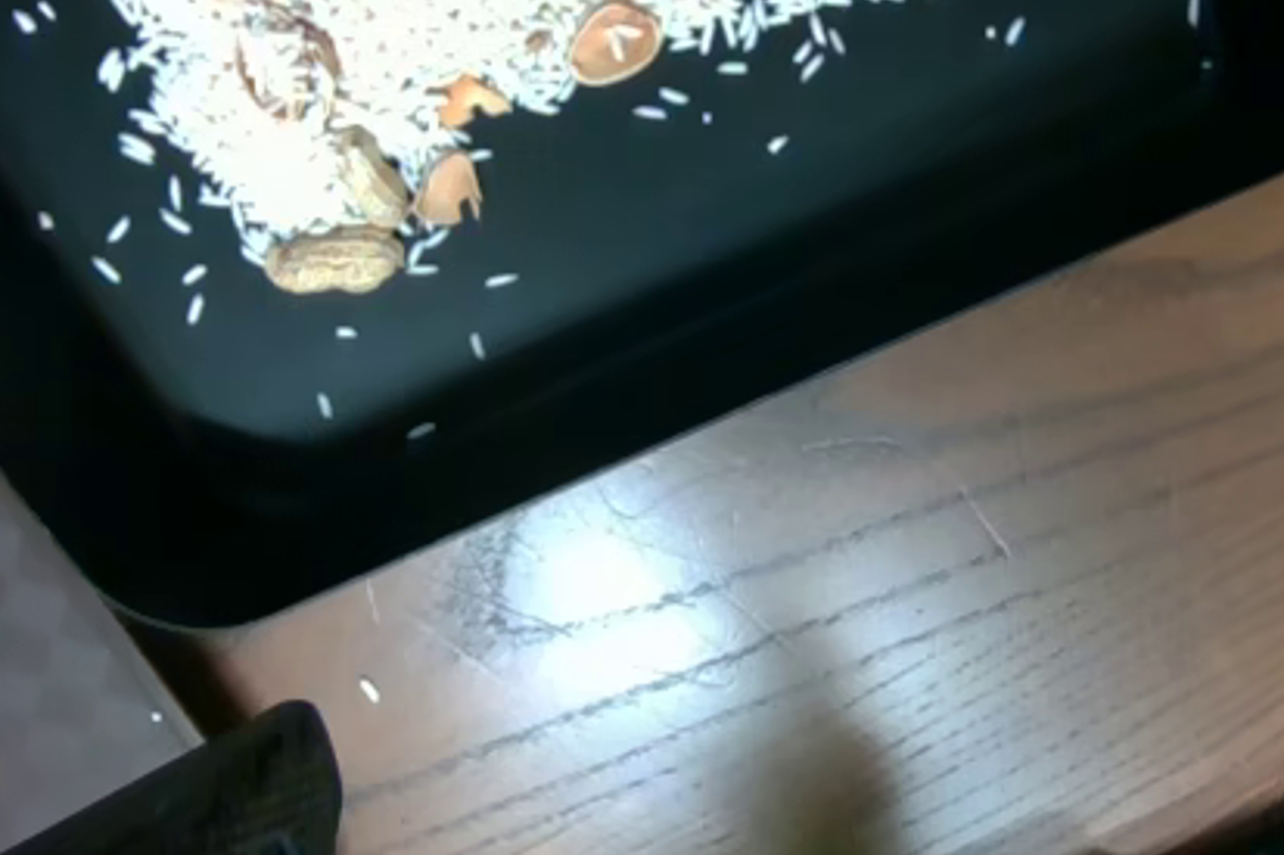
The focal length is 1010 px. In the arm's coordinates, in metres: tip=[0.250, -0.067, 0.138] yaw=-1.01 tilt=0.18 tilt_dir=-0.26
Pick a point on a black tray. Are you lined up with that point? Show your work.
Black tray: at (722, 265)
Spot straight below the gripper: (719, 424)
Error right in the picture ~ 0.003 m
Error up in the picture ~ 0.026 m
Picture right, in the arm's axes = (cos(yaw), sin(yaw)) = (cos(-1.01), sin(-1.01)) = (0.532, -0.847)
Picture up, in the arm's axes = (-sin(yaw), cos(yaw)) = (0.847, 0.532)
Move = error right * picture right + error up * picture up = 0.003 * (0.532, -0.847) + 0.026 * (0.847, 0.532) = (0.024, 0.011) m
Goal = tip + move = (0.250, -0.067) + (0.024, 0.011) = (0.274, -0.056) m
Length of the move = sqrt(0.024**2 + 0.011**2) = 0.026 m
Lined up (within 0.02 m)? 0.026 >= 0.02, so no
